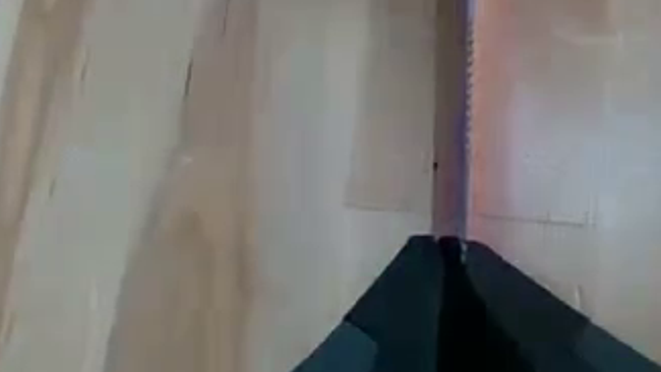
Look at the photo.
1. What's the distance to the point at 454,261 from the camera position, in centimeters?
Roughly 9 centimeters.
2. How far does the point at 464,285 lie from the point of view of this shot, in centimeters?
Roughly 9 centimeters.
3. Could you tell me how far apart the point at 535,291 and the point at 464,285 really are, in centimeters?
Roughly 1 centimeter.
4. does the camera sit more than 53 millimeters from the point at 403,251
Yep.
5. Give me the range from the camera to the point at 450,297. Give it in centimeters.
Roughly 9 centimeters.
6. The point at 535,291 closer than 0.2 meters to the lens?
Yep.
